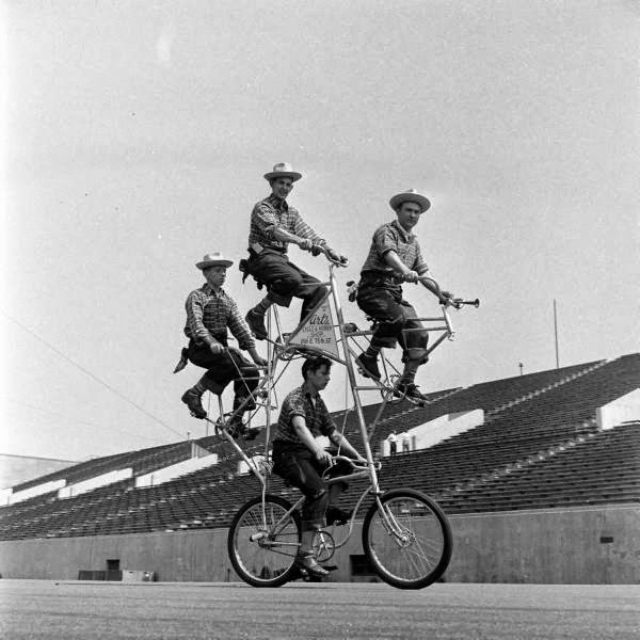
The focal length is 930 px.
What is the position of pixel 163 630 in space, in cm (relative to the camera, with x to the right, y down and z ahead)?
(-44, 88, 262)

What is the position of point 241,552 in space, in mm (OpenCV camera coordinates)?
(-568, 1681, 6734)

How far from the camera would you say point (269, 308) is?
805 centimetres

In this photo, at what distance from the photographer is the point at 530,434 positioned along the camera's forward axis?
1641 centimetres

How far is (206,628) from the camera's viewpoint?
270cm

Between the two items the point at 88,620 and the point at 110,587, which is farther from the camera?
the point at 110,587

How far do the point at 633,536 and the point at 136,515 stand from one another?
1285 centimetres

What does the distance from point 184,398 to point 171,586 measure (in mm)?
1617

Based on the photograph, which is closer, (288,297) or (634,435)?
(288,297)

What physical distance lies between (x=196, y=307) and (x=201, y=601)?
4.21 metres

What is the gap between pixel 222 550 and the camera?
47.1ft

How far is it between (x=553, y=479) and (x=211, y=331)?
640cm

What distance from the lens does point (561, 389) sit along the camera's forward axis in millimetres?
22781

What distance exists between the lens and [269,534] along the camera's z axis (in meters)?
6.62

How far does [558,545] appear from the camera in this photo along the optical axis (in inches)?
405

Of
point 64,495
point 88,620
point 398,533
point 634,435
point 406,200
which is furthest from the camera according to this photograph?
point 64,495

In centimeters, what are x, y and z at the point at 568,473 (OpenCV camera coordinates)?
(340, 210, 1273)

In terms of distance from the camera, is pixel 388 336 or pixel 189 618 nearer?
pixel 189 618

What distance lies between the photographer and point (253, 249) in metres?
7.56

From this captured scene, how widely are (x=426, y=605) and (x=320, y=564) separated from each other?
106 inches

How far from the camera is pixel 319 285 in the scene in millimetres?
7508

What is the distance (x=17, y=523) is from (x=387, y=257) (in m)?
22.1

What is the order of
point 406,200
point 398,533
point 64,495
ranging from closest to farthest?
point 398,533 → point 406,200 → point 64,495
